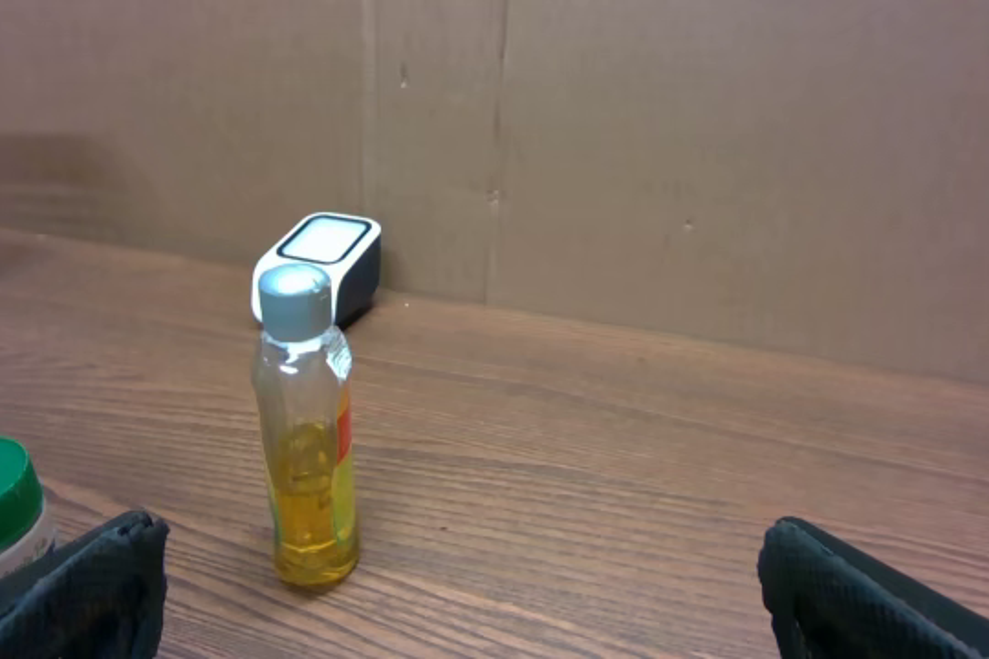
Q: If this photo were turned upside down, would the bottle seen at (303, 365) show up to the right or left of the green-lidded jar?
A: left
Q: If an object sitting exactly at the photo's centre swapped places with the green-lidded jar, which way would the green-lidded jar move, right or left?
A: right
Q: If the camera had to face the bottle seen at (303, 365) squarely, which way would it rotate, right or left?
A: left
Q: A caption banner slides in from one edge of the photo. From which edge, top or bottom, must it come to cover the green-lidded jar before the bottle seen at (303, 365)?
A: bottom
